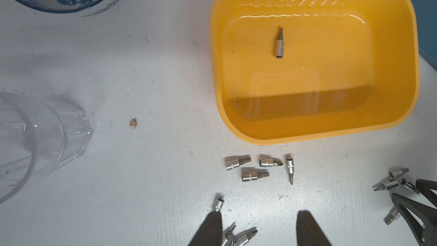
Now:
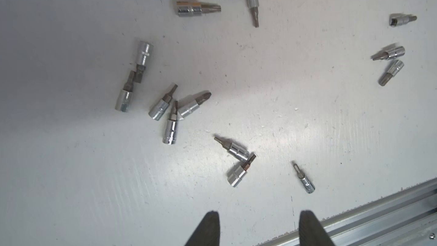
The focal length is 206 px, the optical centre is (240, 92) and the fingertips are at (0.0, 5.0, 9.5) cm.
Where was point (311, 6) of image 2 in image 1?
[330, 166]
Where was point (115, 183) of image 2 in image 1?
out of view
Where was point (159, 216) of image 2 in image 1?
out of view
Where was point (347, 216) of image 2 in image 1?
out of view
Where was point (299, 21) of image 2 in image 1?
[321, 177]
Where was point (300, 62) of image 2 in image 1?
[321, 205]
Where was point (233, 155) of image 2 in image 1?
out of view
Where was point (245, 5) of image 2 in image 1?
[285, 170]
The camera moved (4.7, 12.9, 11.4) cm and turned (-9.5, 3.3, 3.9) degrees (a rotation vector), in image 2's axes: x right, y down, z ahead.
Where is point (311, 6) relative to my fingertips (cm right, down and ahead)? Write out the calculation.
In image 1: (330, 166)
Lens distortion: small, but non-square pixels can throw off triangulation
Estimated depth: about 22.1 cm
Right of the camera: about 7.7 cm
Down from the camera: about -8.7 cm
Offset = (right, down, depth) - fingertips = (7.7, -8.7, 22.1) - (0.0, 5.0, 9.5) = (7.7, -13.7, 12.6) cm
Is that point where the fingertips would close? no
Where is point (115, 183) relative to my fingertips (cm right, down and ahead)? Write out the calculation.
In image 1: out of view, so can't triangulate
Estimated depth: about 19.2 cm
Right of the camera: about -11.7 cm
Down from the camera: about 7.9 cm
Offset = (right, down, depth) - fingertips = (-11.7, 7.9, 19.2) - (0.0, 5.0, 9.5) = (-11.7, 2.9, 9.7) cm
Is that point where the fingertips would close? no
